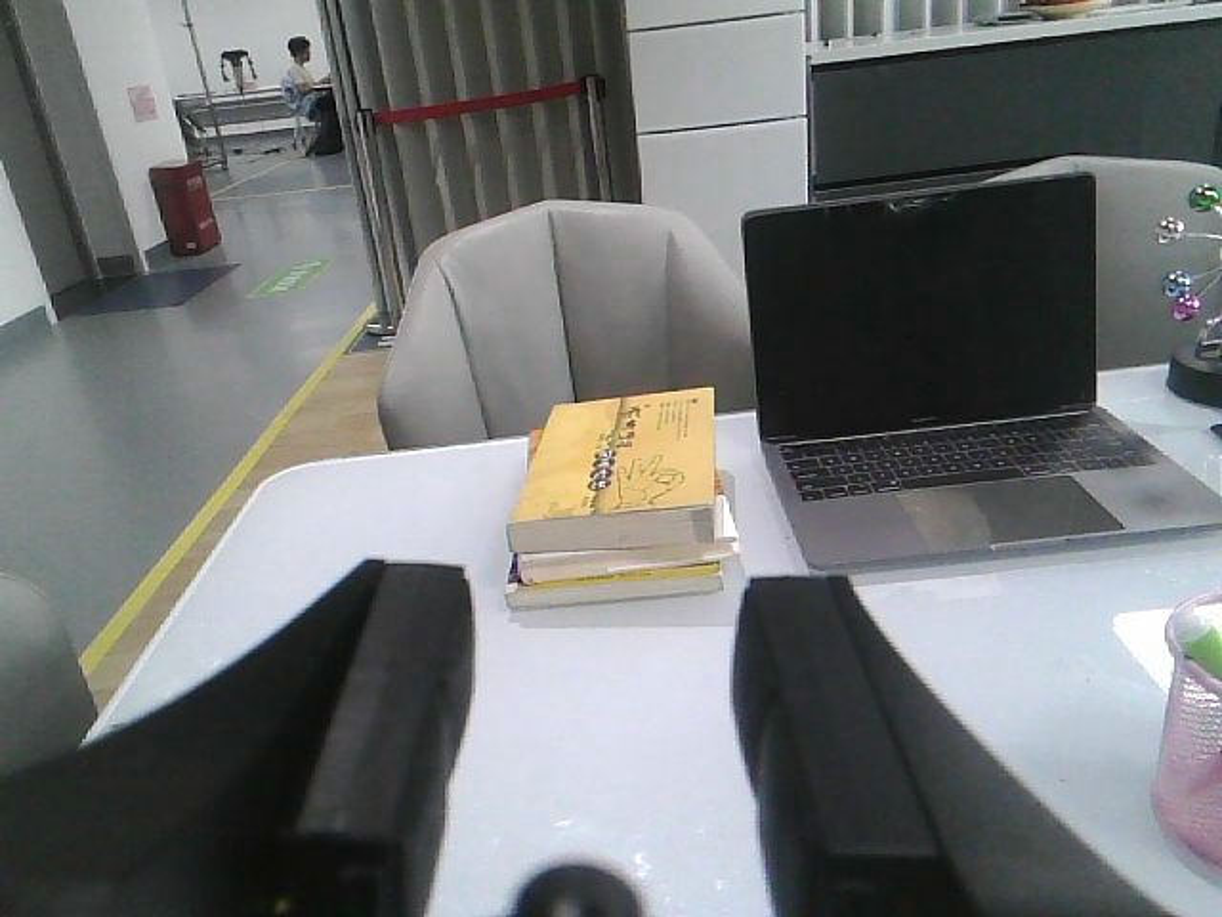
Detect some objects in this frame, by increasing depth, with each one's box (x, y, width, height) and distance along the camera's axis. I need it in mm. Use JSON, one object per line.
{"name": "yellow book", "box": [508, 388, 208, 164], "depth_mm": 695}
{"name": "gray chair", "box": [0, 573, 95, 206], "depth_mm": 738}
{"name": "laptop", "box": [743, 174, 479, 397], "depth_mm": 829}
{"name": "gray chair", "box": [997, 155, 225, 214], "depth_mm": 1084}
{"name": "gray chair", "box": [378, 201, 376, 248], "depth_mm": 1175}

